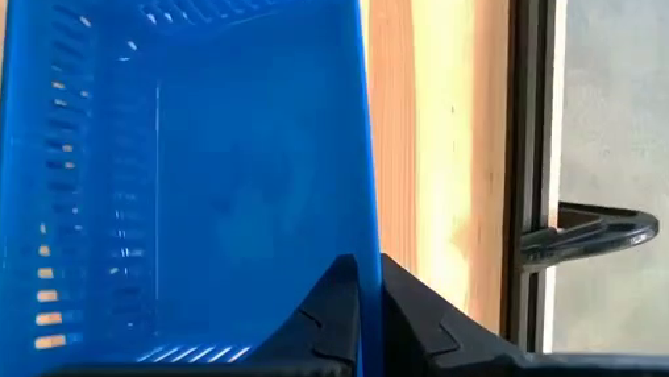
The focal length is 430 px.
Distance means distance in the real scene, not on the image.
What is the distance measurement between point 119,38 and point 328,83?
0.289ft

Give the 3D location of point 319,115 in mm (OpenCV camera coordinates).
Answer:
(-6, -29, 173)

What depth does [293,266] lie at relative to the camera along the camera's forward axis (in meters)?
0.164

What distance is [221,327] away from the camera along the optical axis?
0.540 ft

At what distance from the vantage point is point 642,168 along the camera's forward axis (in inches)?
51.06

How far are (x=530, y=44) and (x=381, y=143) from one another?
0.116m

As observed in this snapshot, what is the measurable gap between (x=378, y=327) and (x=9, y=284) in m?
0.109

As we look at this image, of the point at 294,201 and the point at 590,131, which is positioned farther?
the point at 590,131

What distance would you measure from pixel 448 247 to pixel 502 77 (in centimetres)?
11.9

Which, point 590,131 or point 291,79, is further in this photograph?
point 590,131

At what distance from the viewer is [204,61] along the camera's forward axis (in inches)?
7.31

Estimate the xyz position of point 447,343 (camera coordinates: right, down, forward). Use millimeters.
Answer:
(17, 23, 63)

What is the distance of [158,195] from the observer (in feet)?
0.586

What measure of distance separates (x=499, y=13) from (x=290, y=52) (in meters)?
0.178

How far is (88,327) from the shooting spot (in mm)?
144

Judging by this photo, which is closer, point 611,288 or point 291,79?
point 291,79

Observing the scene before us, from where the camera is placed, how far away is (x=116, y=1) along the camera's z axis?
166mm

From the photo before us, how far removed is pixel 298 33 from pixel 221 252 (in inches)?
3.76

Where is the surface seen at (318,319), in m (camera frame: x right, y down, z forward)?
(-0.003, 0.022, 0.070)

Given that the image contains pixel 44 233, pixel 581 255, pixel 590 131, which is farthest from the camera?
pixel 590 131

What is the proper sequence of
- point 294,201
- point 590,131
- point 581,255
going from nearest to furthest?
point 294,201, point 581,255, point 590,131

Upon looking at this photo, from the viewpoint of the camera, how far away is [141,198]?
0.569 feet

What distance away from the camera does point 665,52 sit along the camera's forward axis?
1295mm
